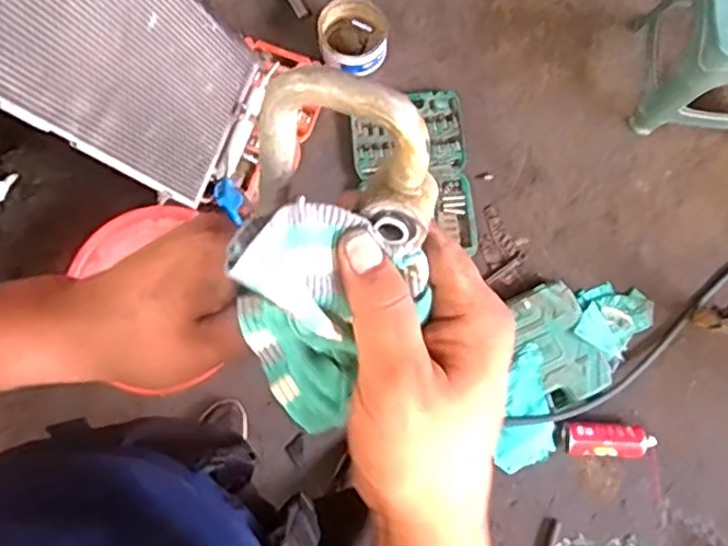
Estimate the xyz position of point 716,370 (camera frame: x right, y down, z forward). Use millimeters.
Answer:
(770, 214, 1428)

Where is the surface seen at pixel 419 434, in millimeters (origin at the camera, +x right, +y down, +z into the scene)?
(23, 64, 271)

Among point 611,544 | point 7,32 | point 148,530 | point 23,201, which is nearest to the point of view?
point 148,530

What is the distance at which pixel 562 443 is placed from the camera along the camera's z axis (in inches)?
55.44

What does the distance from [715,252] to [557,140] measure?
0.437 meters

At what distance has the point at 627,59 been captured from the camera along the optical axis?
60.31 inches

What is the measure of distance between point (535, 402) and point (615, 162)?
57.8 centimetres

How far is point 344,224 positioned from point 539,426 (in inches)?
47.76

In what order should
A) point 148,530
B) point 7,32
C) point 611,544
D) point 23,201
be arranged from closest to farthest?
point 148,530 < point 7,32 < point 611,544 < point 23,201

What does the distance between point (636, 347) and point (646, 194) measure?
0.350m

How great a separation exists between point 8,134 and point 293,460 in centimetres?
95.7

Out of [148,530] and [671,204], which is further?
[671,204]

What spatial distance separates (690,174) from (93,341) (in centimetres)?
147.3

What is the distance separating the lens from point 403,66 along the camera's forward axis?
156.8 cm

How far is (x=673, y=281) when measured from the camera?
145.2 cm

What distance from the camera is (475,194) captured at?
1519mm

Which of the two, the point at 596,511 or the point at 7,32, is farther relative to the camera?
the point at 596,511

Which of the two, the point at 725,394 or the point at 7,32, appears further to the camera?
the point at 725,394

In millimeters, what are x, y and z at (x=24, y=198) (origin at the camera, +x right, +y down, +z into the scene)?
(-743, -166, 1536)

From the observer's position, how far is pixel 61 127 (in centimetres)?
110.6

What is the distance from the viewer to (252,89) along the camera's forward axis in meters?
1.454

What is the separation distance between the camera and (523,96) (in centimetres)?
155.1

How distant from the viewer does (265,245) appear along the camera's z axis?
0.262 m
